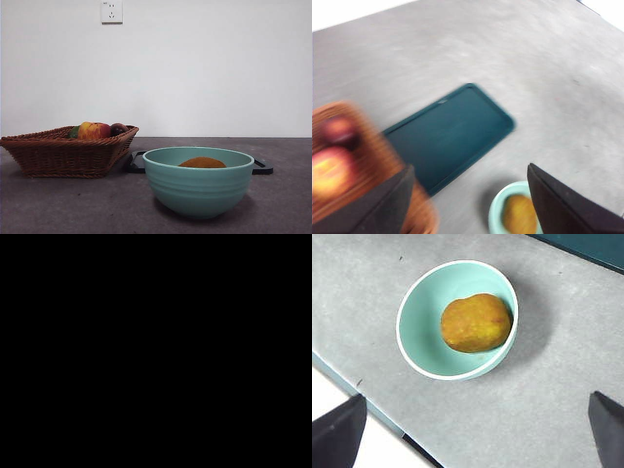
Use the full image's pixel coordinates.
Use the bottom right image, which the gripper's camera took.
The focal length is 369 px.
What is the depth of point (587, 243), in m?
0.391
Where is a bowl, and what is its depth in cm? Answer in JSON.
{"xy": [421, 321], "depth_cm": 38.2}
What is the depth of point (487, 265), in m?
0.356
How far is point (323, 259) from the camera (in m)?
0.499
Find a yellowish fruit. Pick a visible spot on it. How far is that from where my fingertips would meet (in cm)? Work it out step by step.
Where the fingertips would meet: at (480, 404), depth: about 12.3 cm
Yellowish fruit: at (476, 322), depth: about 34.6 cm
Ahead = object depth - fingertip depth = 34.6 - 12.3 = 22.3 cm
Right of the fingertips: about -0.2 cm
Down from the fingertips: about -2.3 cm
Straight-line distance = sqrt(ahead^2 + right^2 + down^2) = sqrt(22.3^2 + (-0.2)^2 + (-2.3)^2) = 22.4 cm
